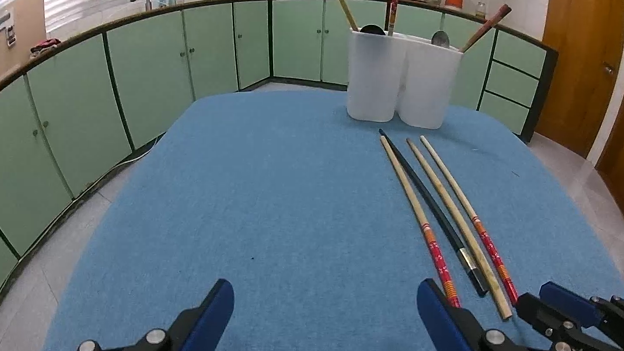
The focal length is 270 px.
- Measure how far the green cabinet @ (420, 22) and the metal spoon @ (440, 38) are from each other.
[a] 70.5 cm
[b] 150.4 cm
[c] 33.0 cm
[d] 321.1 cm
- [b] 150.4 cm
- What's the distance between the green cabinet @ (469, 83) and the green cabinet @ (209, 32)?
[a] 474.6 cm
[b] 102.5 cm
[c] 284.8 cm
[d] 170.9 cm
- [d] 170.9 cm
